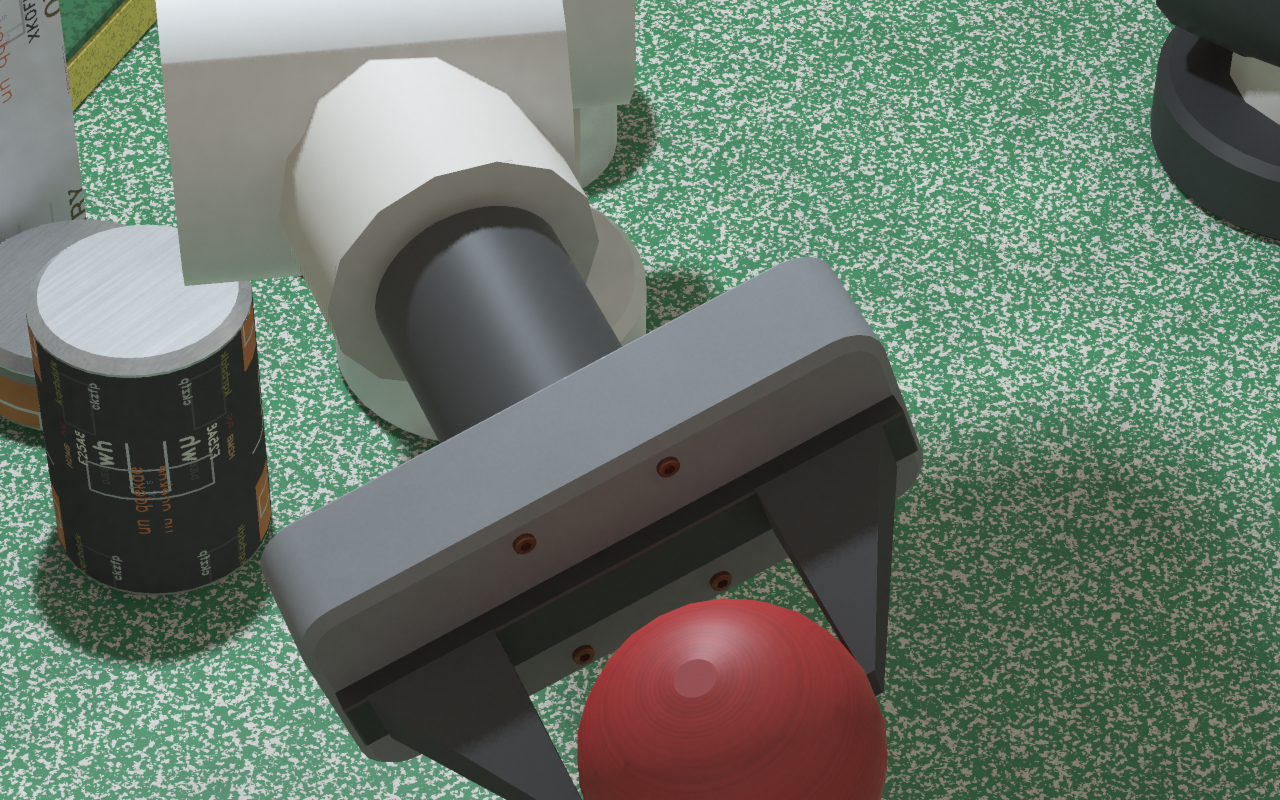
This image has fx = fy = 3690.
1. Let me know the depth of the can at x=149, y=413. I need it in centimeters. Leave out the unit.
119.8
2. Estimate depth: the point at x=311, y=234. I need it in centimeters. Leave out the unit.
84.2
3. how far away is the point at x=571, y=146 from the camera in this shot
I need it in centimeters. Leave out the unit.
86.1
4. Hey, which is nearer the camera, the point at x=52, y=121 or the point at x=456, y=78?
point at x=456, y=78
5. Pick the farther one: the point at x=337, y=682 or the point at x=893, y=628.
point at x=893, y=628
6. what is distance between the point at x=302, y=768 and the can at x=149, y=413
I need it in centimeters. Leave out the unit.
12.6
